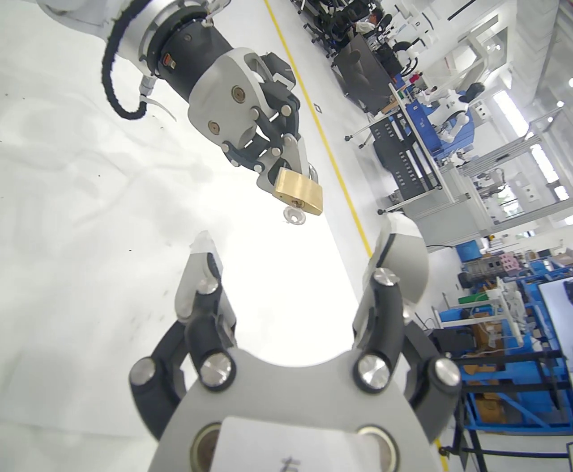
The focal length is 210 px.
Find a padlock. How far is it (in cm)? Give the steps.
Position in the image: (298, 191)
Opposite edges: (276, 182), (322, 200)
Size in pixels = sqrt((322 - 276)^2 + (200 - 182)^2) = 49 px
Physical size: about 4.7 cm
Distance from the camera = focal length * physical size / size in pixels = 210 * 4.7 / 49 = 20.1 cm
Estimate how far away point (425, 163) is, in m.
2.47
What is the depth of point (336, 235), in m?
1.87
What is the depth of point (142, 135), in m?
0.32
